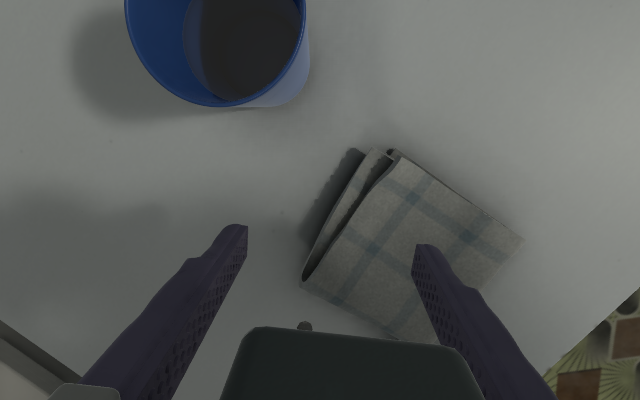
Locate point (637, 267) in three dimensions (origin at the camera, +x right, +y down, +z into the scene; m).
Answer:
(0.226, 0.048, 0.242)

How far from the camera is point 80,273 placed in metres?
0.273

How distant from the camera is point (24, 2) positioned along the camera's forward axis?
237 mm

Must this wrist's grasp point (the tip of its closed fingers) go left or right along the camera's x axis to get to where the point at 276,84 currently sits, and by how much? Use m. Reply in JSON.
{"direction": "left", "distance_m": 0.023}

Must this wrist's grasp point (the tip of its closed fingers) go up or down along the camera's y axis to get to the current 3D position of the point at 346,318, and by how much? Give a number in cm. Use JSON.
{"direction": "down", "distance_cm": 6.8}

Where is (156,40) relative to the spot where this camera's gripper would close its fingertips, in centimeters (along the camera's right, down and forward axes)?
(-7.9, -9.7, -1.2)

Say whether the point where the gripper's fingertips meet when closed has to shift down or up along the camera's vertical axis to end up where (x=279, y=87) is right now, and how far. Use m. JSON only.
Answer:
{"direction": "up", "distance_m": 0.075}

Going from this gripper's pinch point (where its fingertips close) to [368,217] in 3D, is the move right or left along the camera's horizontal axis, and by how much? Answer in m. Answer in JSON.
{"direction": "right", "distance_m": 0.027}

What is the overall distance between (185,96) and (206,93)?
0.101 ft

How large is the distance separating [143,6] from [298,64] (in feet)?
0.228

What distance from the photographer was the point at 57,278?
0.903 feet

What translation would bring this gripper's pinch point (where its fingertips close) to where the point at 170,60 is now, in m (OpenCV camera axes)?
(-0.076, -0.091, -0.005)

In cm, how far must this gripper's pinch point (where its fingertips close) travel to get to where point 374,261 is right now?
7.5

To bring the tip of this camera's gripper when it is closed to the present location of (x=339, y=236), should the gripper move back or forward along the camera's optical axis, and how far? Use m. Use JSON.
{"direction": "forward", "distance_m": 0.058}

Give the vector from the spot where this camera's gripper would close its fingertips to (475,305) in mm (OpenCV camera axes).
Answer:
(48, 12, -51)

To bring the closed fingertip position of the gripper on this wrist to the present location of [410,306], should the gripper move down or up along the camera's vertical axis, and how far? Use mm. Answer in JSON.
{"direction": "down", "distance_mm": 48}

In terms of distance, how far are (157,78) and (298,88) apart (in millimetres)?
93

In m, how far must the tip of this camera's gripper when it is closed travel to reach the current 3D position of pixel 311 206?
0.086

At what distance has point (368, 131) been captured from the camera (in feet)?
0.778

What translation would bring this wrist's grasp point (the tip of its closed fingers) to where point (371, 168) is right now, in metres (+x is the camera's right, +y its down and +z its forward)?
(0.029, -0.045, 0.059)
